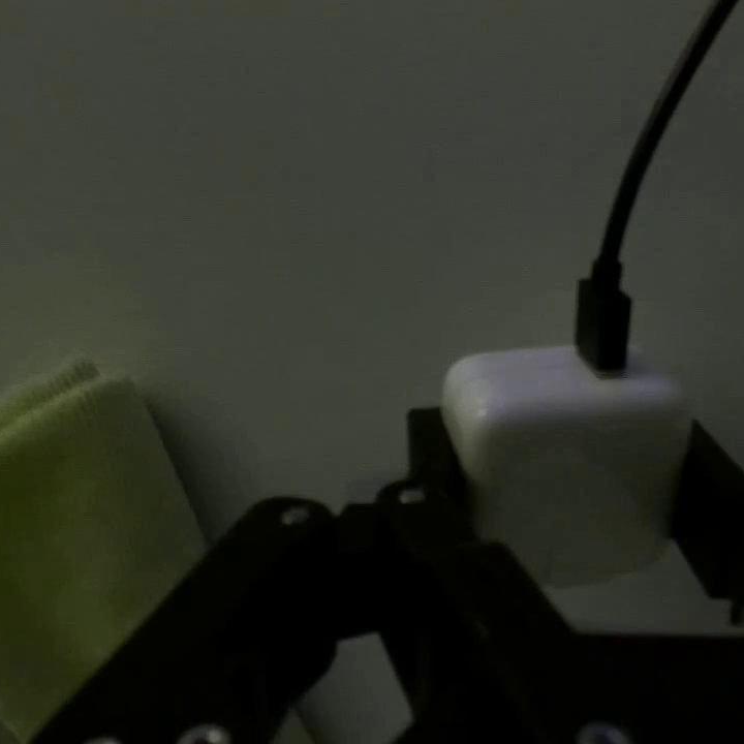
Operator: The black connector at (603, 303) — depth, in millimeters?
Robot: 141 mm.
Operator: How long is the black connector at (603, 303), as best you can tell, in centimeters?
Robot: 2.0 cm.
